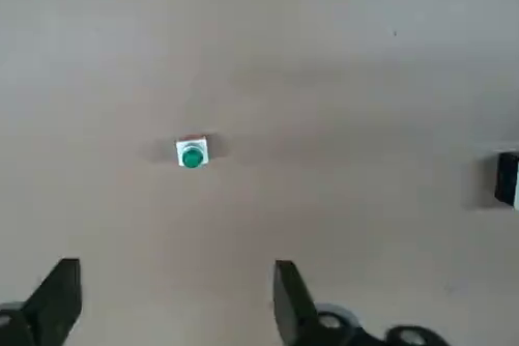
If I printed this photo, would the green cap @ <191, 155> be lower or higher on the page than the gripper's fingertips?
higher
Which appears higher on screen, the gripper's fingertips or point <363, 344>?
the gripper's fingertips
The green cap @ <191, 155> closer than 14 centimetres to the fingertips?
no
